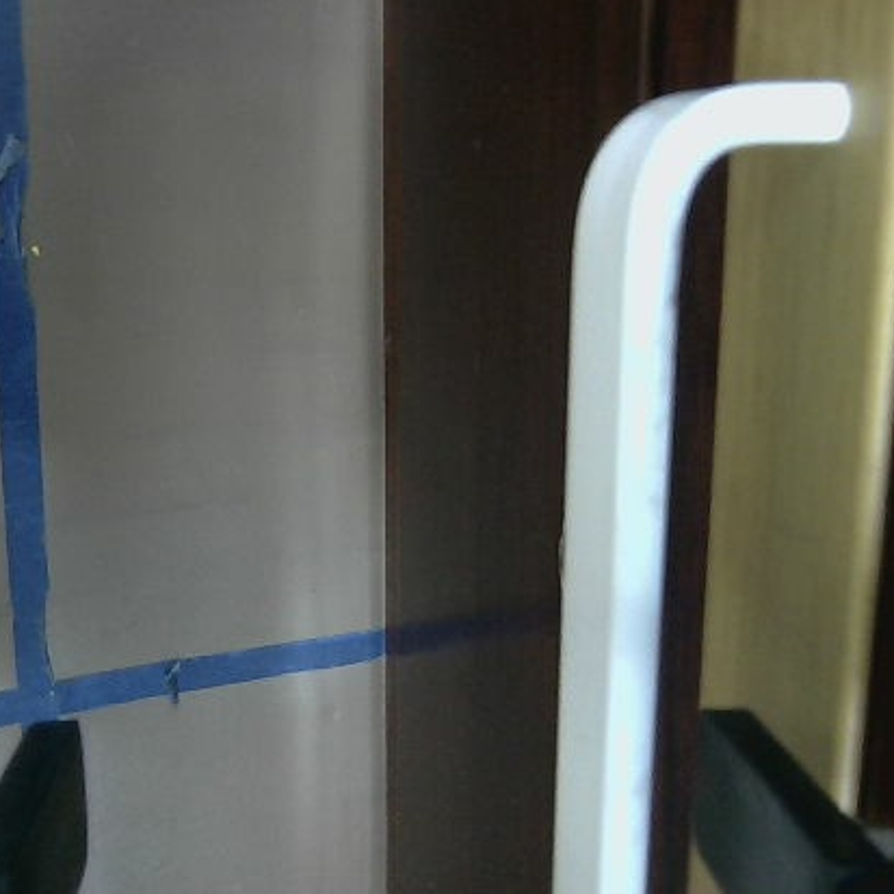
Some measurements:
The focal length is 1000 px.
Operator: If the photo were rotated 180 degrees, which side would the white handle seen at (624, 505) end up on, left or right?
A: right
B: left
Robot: B
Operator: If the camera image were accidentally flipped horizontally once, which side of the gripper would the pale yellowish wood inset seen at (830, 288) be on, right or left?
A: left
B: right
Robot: A
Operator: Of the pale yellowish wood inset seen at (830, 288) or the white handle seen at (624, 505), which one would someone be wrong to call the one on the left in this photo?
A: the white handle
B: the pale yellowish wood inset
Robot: B
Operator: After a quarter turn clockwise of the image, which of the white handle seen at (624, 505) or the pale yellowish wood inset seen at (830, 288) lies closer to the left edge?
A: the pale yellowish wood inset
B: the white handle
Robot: B
